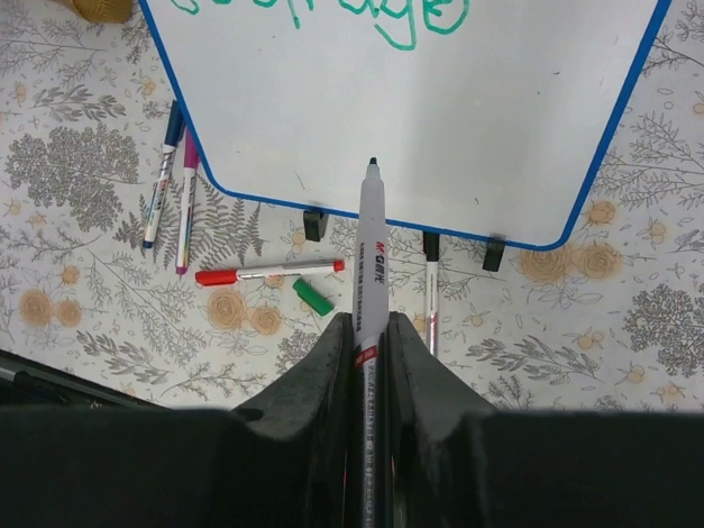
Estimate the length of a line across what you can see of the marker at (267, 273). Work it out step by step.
Actual span ≈ 14.2 cm
Edge pixels: (195, 279), (344, 267)
Span in pixels = sqrt((344 - 195)^2 + (279 - 267)^2) = 149 px
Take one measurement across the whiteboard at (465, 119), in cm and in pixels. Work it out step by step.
Actual span ≈ 29.8 cm
Edge pixels: (188, 119), (618, 119)
Span in pixels = 618 - 188 = 430 px
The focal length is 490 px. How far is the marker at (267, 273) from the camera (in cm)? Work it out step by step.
Depth = focal length * actual span / span in pixels = 490 * 14.2 / 149 = 46.7 cm
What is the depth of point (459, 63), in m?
0.279
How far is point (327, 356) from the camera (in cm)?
10.6
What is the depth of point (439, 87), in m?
0.294
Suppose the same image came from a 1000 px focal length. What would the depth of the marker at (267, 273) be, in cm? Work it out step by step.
Depth = focal length * actual span / span in pixels = 1000 * 14.2 / 149 = 95.3 cm
